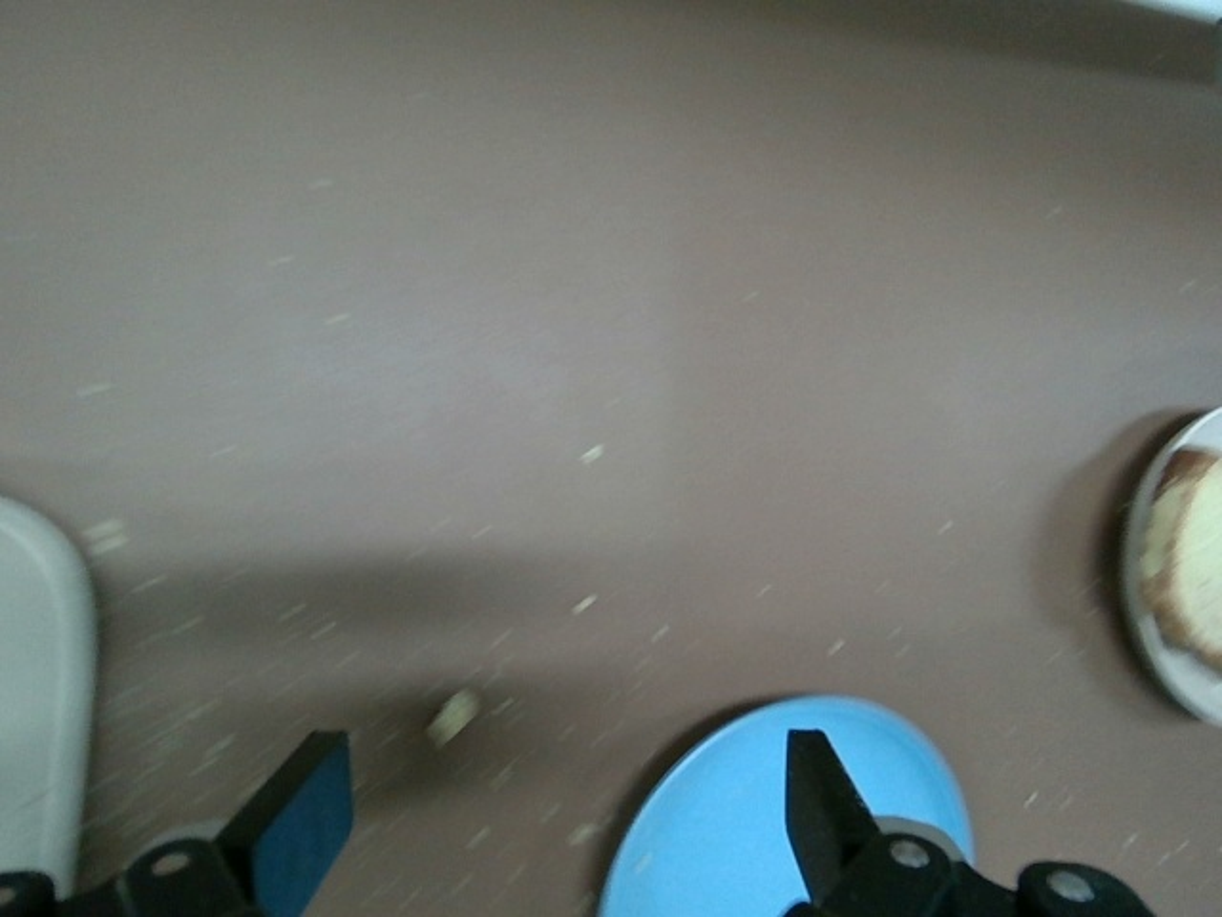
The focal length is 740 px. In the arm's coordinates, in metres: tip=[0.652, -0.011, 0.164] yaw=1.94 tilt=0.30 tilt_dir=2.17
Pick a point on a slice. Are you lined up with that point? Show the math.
Slice: pixel (1180, 554)
Where the gripper would land: (483, 598)
Offset right in the picture ≈ 0.364 m
Offset up in the picture ≈ 0.004 m
Picture right, in the arm's axes = (cos(yaw), sin(yaw)) = (cos(1.94), sin(1.94)) = (-0.361, 0.933)
Picture up, in the arm's axes = (-sin(yaw), cos(yaw)) = (-0.933, -0.361)
Move = offset right × picture right + offset up × picture up = 0.364 × (-0.361, 0.933) + 0.004 × (-0.933, -0.361) = (-0.135, 0.338) m
New position = tip + move = (0.652, -0.011) + (-0.135, 0.338) = (0.517, 0.327) m
Distance to move = √((-0.135)² + 0.338²) = 0.364 m
Lined up (within 0.02 m)? 0.364 ≥ 0.02, so no
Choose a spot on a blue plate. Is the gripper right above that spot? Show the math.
Blue plate: pixel (707, 851)
Where the gripper would land: (483, 598)
Offset right in the picture ≈ 0.105 m
Offset up in the picture ≈ -0.131 m
Picture right, in the arm's axes = (cos(yaw), sin(yaw)) = (cos(1.94), sin(1.94)) = (-0.361, 0.933)
Picture up, in the arm's axes = (-sin(yaw), cos(yaw)) = (-0.933, -0.361)
Move = offset right × picture right + offset up × picture up = 0.105 × (-0.361, 0.933) + (-0.131) × (-0.933, -0.361) = (0.084, 0.145) m
New position = tip + move = (0.652, -0.011) + (0.084, 0.145) = (0.736, 0.134) m
Distance to move = √(0.084² + 0.145²) = 0.168 m
Lined up (within 0.02 m)? 0.168 ≥ 0.02, so no
